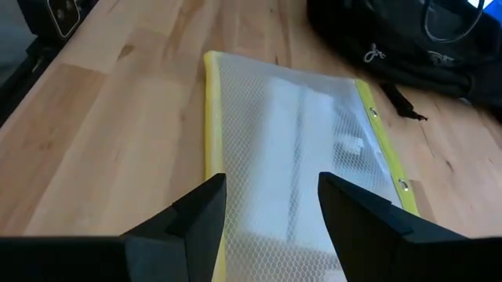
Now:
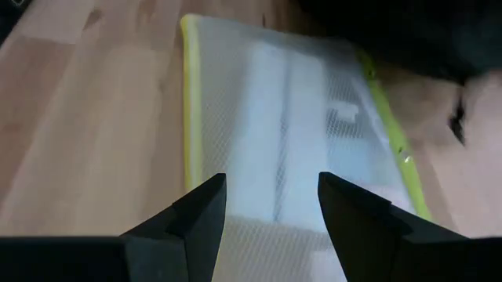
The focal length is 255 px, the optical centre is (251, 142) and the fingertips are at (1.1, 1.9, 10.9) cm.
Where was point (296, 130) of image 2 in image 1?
[308, 158]
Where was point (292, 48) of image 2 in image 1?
[304, 84]
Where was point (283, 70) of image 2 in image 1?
[296, 104]
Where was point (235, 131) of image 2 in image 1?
[253, 158]
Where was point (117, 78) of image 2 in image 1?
[143, 106]
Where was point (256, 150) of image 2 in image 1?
[271, 175]
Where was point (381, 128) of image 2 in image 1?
[383, 161]
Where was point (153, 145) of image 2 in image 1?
[174, 167]
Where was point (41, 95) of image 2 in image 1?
[75, 117]
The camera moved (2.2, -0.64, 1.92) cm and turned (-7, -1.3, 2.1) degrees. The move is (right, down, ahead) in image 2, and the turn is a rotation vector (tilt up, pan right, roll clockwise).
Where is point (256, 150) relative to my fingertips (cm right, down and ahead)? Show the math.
Same point in image 1: (271, 175)
Lens distortion: small
Corrected for the turn = (271, 175) rotated by (7, 1.3, -2.1) degrees = (277, 143)
Shift in x = 277 − 256 = 21 px
Pixels from centre = 277 − 251 = 26 px
Depth = (focal length × move right − pixels from centre × move ahead) ÷ shift = (255 × 2.2 − 26 × 1.92) ÷ 21 = (561 − 49.92) ÷ 21 = 511.08 ÷ 21 = 24.3 cm
Right of the camera = (x − centre x) × depth ÷ focal length = (256 − 251) × 24.3 ÷ 255 = 0.5 cm
Down from the camera = (y − centre y) × depth ÷ focal length = (150 − 142) × 24.3 ÷ 255 = 0.8 cm
From the fingertips = (right, down, depth) − fingertips = (0.5, 0.8, 24.3) − (1.1, 1.9, 10.9) = (-0.6, -1.1, 13.4) cm
Would closing now pinch that exact spot? no
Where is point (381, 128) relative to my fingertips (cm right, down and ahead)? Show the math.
Same point in image 1: (383, 161)
Lens distortion: small
Corrected for the turn = (383, 161) rotated by (7, 1.3, -2.1) degrees = (390, 125)
Shift in x = 390 − 381 = 9 px, too small to triangulate
Depth by eye ≈ 29.6 cm
Right of the camera ≈ 15.3 cm
Down from the camera ≈ -1.5 cm
From the fingertips = (right, down, depth) − fingertips = (15.3, -1.5, 29.6) − (1.1, 1.9, 10.9) = (14.2, -3.4, 18.7) cm
Would closing now pinch that exact spot? no
